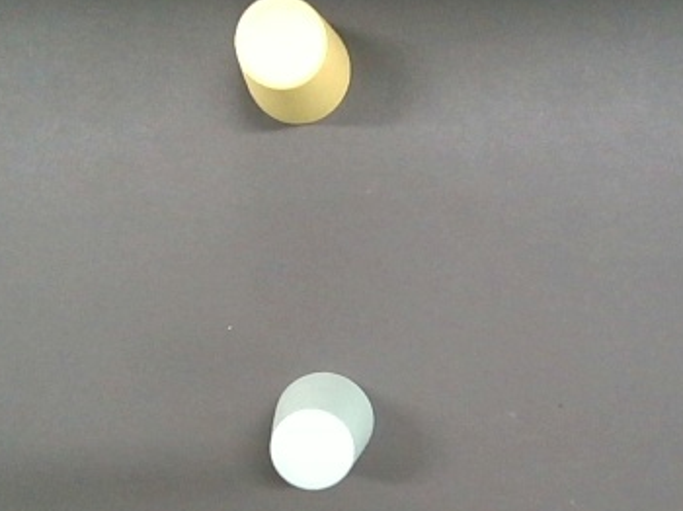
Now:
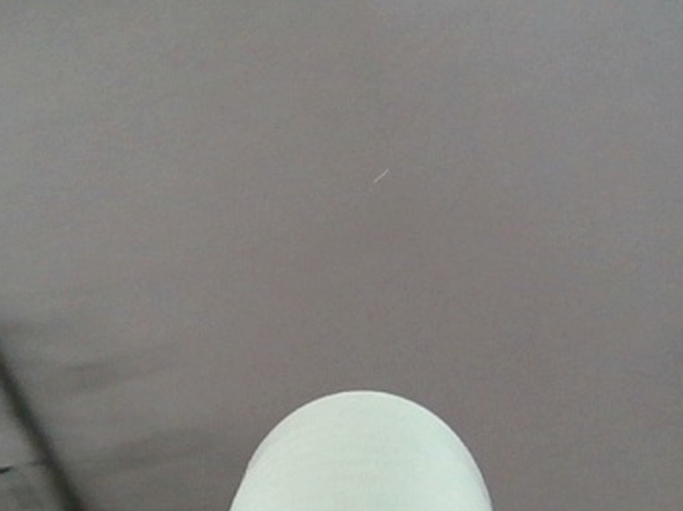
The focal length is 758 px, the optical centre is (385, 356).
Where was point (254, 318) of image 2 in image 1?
[94, 426]
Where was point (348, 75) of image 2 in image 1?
[218, 236]
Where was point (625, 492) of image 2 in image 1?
out of view
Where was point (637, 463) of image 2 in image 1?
out of view
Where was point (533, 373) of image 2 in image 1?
out of view
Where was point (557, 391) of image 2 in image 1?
out of view
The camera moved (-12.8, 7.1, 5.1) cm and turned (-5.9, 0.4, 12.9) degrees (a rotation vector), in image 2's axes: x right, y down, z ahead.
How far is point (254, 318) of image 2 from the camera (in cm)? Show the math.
Match in image 1: (94, 426)
Lens distortion: small
Without the rotation = (94, 426) rotated by (5.9, -0.4, -12.9) degrees = (105, 412)
Shift in x = 105 - 254 = -149 px
Pixels from centre = 105 - 385 = -280 px
Depth = (focal length · move right - pixels from centre · move ahead) / shift = (758 · (-12.8) - (-280) · 5.1) / (-149) = (-9702.4 - (-1428)) / (-149) = -8274.4 / (-149) = 55.5 cm
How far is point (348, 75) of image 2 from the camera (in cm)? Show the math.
Match in image 1: (218, 236)
Lens distortion: small
Without the rotation = (218, 236) rotated by (5.9, -0.4, -12.9) degrees = (177, 197)
Shift in x = 177 - 348 = -171 px
Pixels from centre = 177 - 385 = -208 px
Depth = (focal length · move right - pixels from centre · move ahead) / shift = (758 · (-12.8) - (-208) · 5.1) / (-171) = (-9702.4 - (-1060.8)) / (-171) = -8641.6 / (-171) = 50.5 cm
